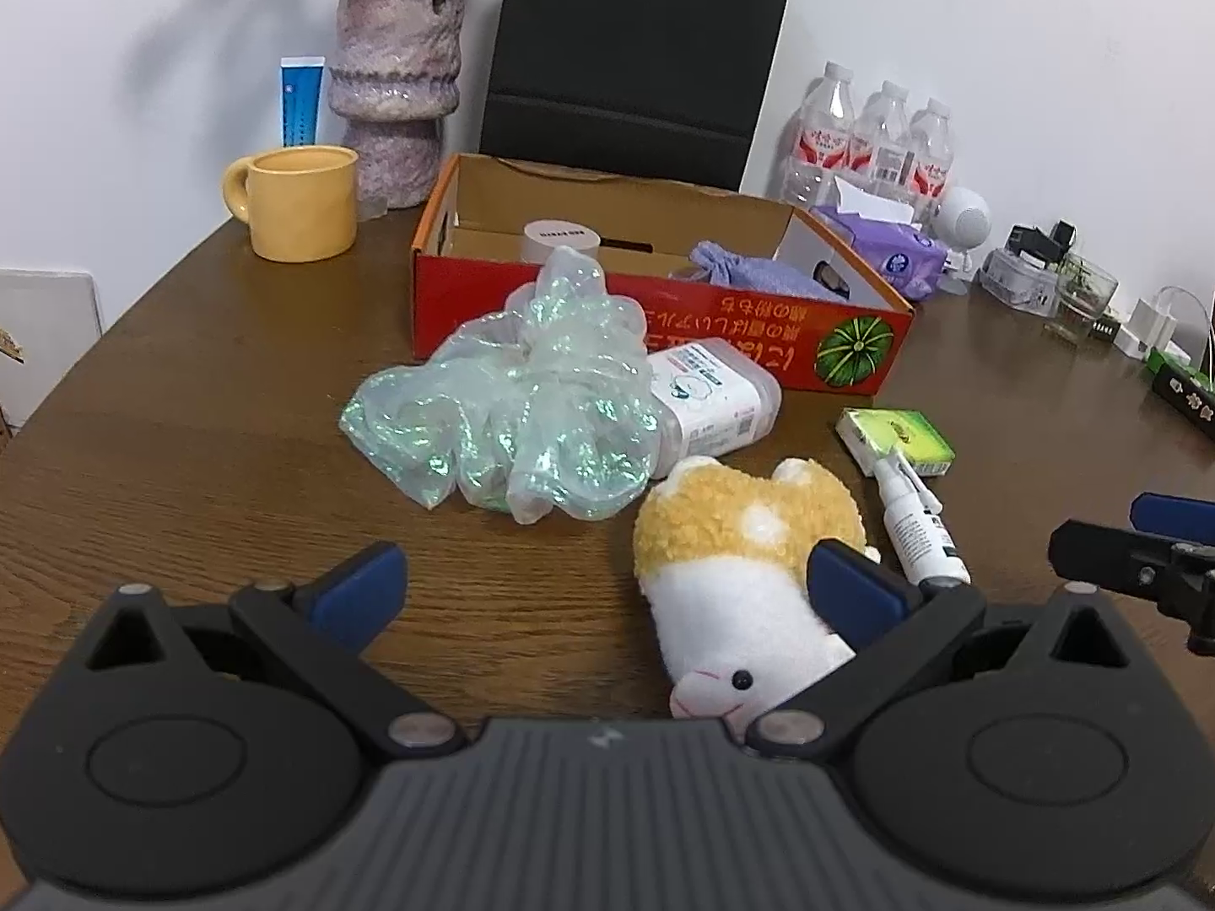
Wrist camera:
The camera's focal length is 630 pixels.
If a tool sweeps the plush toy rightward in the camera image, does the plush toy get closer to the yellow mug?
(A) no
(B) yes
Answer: (A) no
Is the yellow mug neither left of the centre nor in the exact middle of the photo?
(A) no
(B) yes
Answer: (A) no
